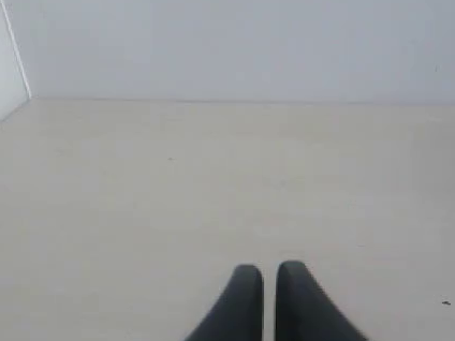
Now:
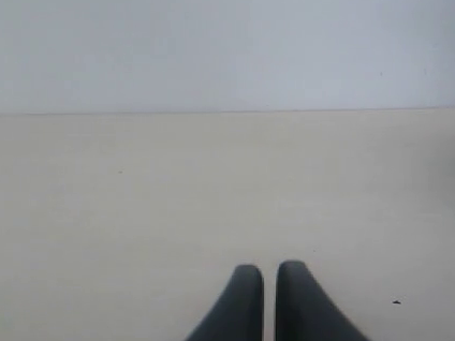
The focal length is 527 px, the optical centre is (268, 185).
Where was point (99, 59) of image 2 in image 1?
[153, 47]
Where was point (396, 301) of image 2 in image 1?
[445, 302]
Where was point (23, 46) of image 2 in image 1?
[81, 32]
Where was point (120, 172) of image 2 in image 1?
[170, 158]
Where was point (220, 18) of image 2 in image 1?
[274, 8]
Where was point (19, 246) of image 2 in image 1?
[73, 225]
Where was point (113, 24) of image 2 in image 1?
[168, 12]
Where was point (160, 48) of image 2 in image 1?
[213, 37]
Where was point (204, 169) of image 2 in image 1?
[252, 159]
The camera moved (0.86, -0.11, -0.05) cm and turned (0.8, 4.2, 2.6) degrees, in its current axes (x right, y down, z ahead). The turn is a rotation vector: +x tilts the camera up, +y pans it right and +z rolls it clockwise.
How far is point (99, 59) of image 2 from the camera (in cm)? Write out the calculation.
In image 1: (153, 47)
Lens distortion: small
Without the rotation = (153, 47) rotated by (-0.8, -4.2, -2.6) degrees = (106, 59)
Shift in x = 106 - 99 = 7 px, too small to triangulate
Depth: about 67.5 cm
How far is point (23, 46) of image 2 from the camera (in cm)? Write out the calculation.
In image 1: (81, 32)
Lens distortion: small
Without the rotation = (81, 32) rotated by (-0.8, -4.2, -2.6) degrees = (30, 45)
Shift in x = 30 - 23 = 7 px, too small to triangulate
Depth: about 67.0 cm
